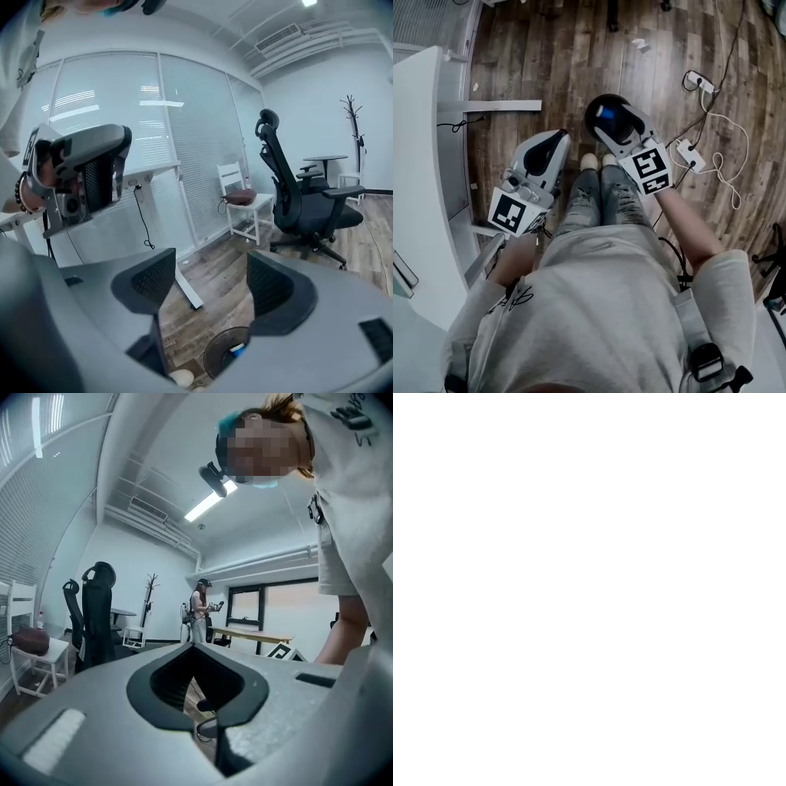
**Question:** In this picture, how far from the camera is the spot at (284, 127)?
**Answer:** 177.5cm

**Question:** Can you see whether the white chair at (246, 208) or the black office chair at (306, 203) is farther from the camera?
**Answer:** The white chair

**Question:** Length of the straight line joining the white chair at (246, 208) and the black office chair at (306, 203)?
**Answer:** 51.2cm

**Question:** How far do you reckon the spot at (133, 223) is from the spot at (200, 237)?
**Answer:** 71.2cm

